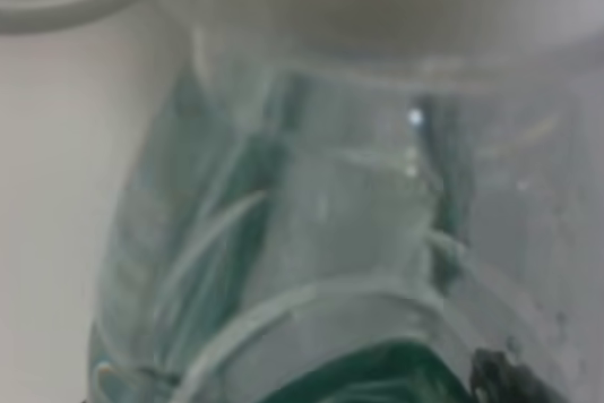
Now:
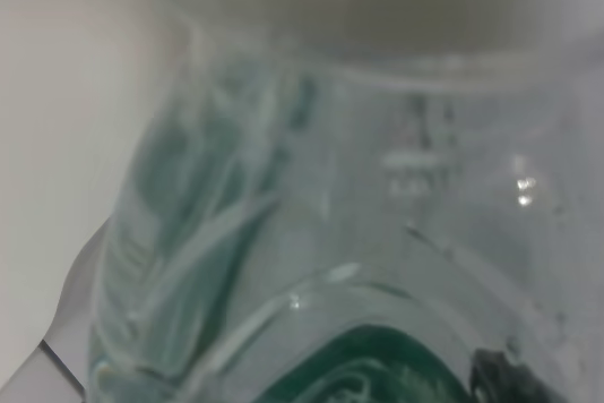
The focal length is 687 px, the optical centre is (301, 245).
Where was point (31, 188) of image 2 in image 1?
[64, 279]
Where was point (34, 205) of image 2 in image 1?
[69, 293]
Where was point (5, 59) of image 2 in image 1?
[29, 168]
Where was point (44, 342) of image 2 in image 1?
out of view
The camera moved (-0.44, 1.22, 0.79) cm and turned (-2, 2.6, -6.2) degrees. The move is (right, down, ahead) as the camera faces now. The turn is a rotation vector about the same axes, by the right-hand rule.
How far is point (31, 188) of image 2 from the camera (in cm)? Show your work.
Same point in image 1: (64, 279)
Lens distortion: small
Without the rotation = (64, 279) rotated by (2, -2.6, 6.2) degrees = (28, 227)
Shift in y = 227 − 188 = 39 px
Pixels from centre = 227 − 245 = -18 px
Depth = (focal length × move down − pixels from centre × move ahead) ÷ shift = (687 × 1.22 − (-18) × 0.79) ÷ 39 = (838.14 − (-14.22)) ÷ 39 = 852.36 ÷ 39 = 21.9 cm
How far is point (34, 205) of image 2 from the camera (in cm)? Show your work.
Same point in image 1: (69, 293)
Lens distortion: small
Without the rotation = (69, 293) rotated by (2, -2.6, 6.2) degrees = (31, 242)
Shift in y = 242 − 205 = 37 px
Pixels from centre = 242 − 245 = -3 px
Depth = (focal length × move down − pixels from centre × move ahead) ÷ shift = (687 × 1.22 − (-3) × 0.79) ÷ 37 = (838.14 − (-2.37)) ÷ 37 = 840.51 ÷ 37 = 22.7 cm
